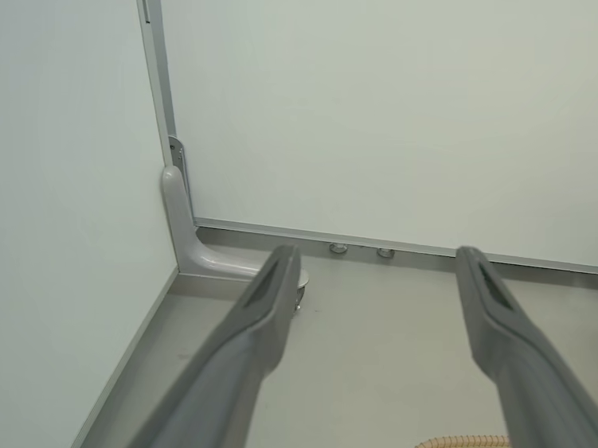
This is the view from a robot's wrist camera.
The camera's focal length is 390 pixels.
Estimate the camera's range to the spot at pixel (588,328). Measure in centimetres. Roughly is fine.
68 centimetres

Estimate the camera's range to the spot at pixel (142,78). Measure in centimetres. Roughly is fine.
48 centimetres

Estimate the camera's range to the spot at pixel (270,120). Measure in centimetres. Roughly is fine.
64 centimetres

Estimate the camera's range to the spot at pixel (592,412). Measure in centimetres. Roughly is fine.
5 centimetres

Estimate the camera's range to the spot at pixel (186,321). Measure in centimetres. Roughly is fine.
68 centimetres

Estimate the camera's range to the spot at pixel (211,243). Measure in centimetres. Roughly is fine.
83 centimetres

